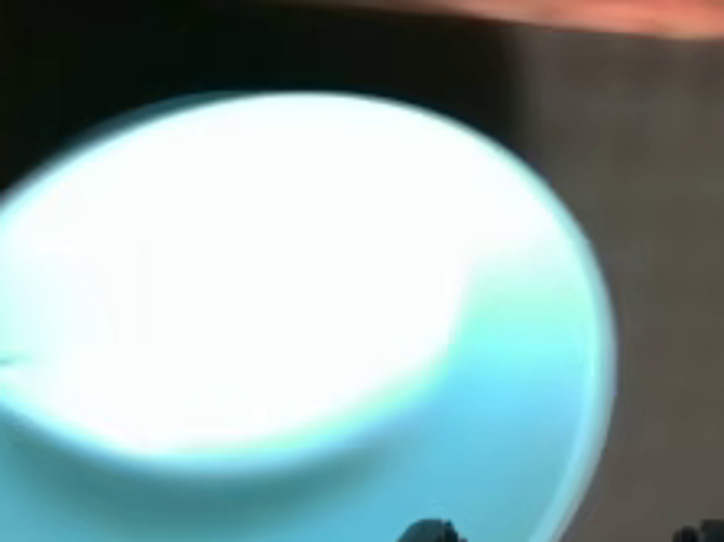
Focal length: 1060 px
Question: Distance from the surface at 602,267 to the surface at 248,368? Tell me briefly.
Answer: I'd say 3.3 inches.

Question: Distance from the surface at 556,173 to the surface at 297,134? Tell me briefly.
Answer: I'd say 2.4 inches.

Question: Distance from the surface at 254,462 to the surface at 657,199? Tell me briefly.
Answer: I'd say 4.2 inches.

